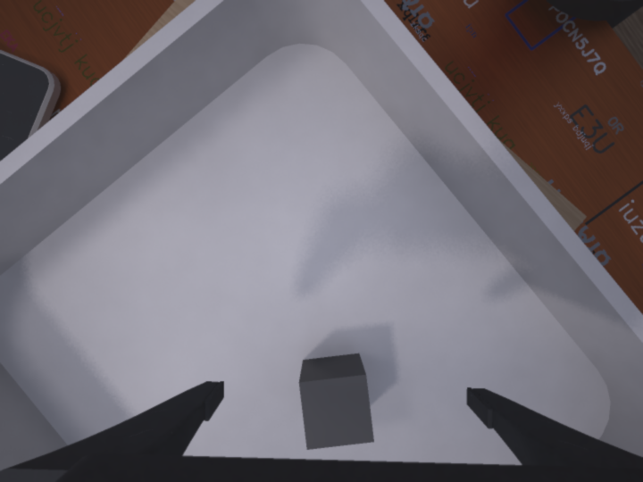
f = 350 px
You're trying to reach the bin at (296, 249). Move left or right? Left.
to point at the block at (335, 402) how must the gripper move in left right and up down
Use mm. Left: 3 millimeters, down: 16 millimeters.
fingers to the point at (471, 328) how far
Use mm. 100 millimeters.
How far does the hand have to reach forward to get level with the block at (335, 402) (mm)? 27 millimeters.
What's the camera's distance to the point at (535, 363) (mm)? 208 millimeters.
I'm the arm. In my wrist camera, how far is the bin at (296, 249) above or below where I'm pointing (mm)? Up: 59 millimeters.
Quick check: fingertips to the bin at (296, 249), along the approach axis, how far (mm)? 61 millimeters.
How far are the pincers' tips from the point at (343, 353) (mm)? 61 millimeters.
